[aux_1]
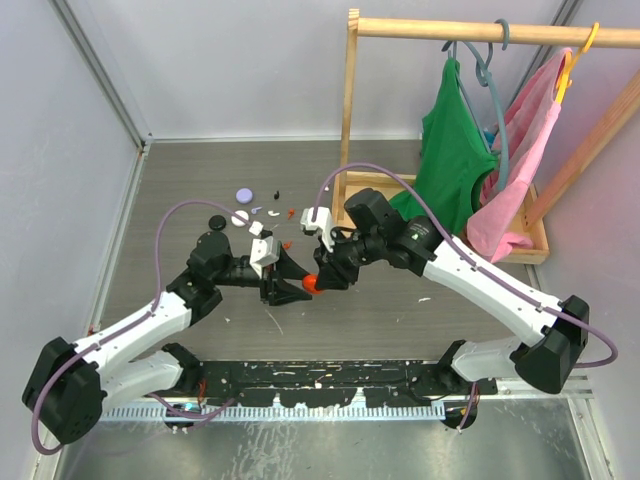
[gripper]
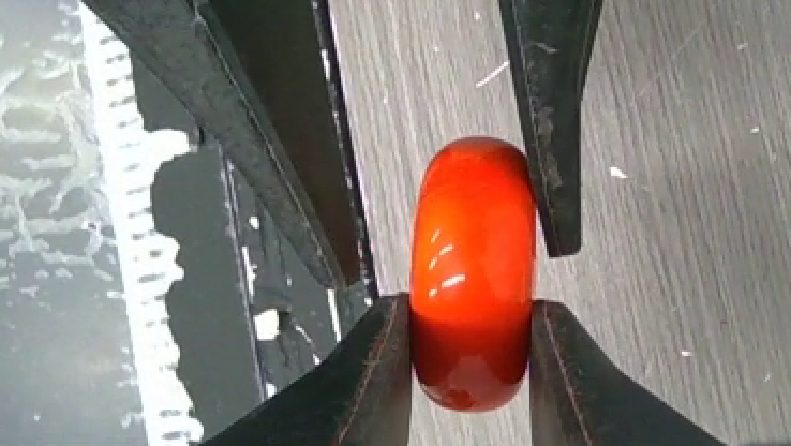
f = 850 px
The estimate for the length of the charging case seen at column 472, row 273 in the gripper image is 0.05 m.
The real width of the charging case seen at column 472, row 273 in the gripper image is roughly 0.02 m.
